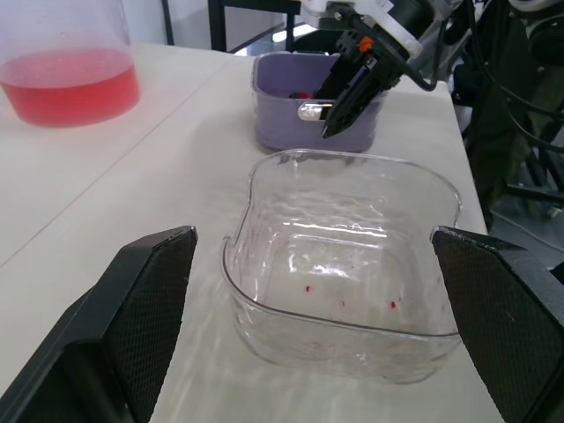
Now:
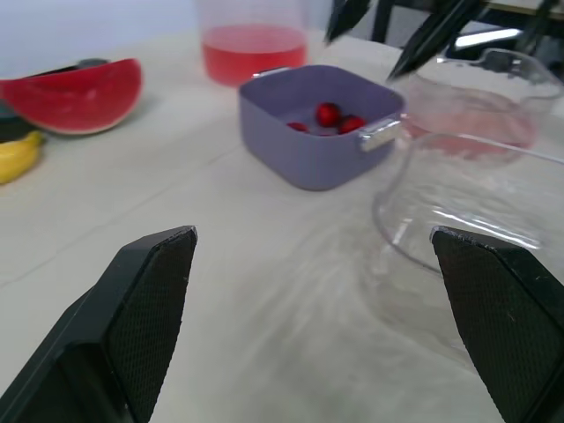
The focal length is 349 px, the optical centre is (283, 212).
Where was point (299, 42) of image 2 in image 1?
[124, 65]
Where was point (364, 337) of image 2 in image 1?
[250, 386]
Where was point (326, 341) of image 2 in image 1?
[212, 407]
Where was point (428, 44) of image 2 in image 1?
moved
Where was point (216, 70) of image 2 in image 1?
[29, 111]
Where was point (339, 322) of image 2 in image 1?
[222, 380]
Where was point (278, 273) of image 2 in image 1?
hidden
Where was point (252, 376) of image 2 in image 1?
out of view
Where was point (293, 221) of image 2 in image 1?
hidden
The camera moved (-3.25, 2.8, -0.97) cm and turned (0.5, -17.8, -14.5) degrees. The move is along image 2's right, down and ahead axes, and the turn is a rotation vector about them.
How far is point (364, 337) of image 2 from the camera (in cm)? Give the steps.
In image 1: (250, 386)
Lens distortion: small
Without the rotation = (250, 386) rotated by (-0.5, 17.8, 14.5) degrees = (315, 390)
Disparity in y = 390 - 337 = 53 px
Pixels from centre = 390 - 212 = 178 px
Depth = (focal length × move down - pixels from centre × move ahead) / disparity = (349 × 2.8 - 178 × (-0.97)) / 53 = (977.2 - (-172.66)) / 53 = 1149.86 / 53 = 21.7 cm
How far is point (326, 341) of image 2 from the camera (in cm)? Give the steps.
In image 1: (212, 407)
Lens distortion: small
Without the rotation = (212, 407) rotated by (-0.5, 17.8, 14.5) degrees = (275, 394)
Disparity in y = 394 - 341 = 53 px
Pixels from centre = 394 - 212 = 182 px
Depth = (focal length × move down - pixels from centre × move ahead) / disparity = (349 × 2.8 - 182 × (-0.97)) / 53 = (977.2 - (-176.54)) / 53 = 1153.74 / 53 = 21.8 cm
